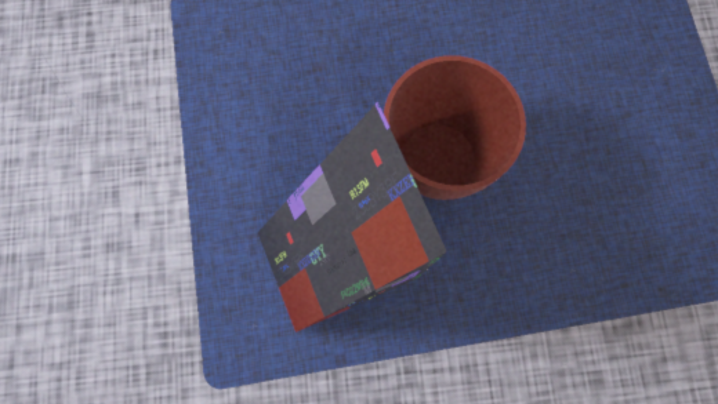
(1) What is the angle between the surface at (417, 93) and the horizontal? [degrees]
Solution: 83°
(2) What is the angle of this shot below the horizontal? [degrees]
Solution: 79°
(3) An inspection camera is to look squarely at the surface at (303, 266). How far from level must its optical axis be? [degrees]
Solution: 28°
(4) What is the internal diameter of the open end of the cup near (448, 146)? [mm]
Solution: 85 mm
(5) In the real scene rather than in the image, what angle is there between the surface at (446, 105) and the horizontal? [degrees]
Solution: 78°
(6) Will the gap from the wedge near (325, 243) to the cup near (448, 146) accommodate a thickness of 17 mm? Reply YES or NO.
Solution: NO
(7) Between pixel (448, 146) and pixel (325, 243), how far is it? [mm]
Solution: 150 mm
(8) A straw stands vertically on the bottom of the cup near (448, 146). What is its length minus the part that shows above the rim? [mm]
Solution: 94 mm
